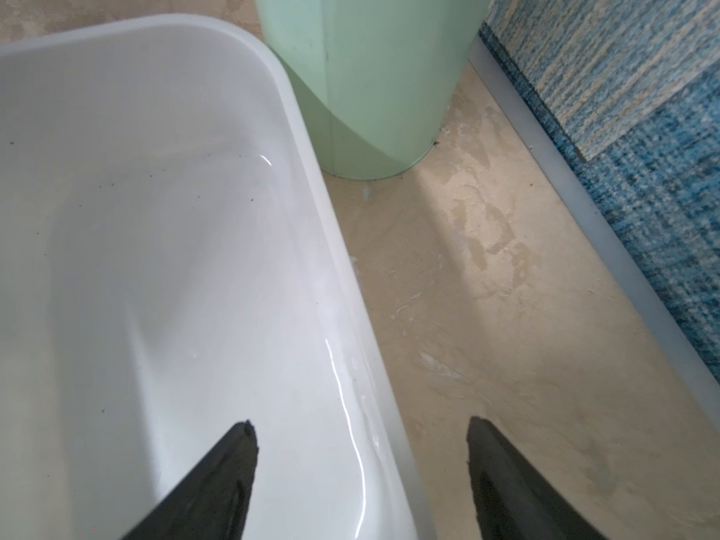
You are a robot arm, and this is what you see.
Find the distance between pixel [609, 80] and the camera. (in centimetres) 18.6 centimetres.
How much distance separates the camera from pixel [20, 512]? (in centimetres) It's roughly 13.9 centimetres from the lens.
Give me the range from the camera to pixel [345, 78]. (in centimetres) 12.4 centimetres, roughly.
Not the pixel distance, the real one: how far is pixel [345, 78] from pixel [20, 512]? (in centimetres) Straight line: 23.1 centimetres.
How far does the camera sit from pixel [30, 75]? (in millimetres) Roughly 124 millimetres.
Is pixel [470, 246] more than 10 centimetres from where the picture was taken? Yes
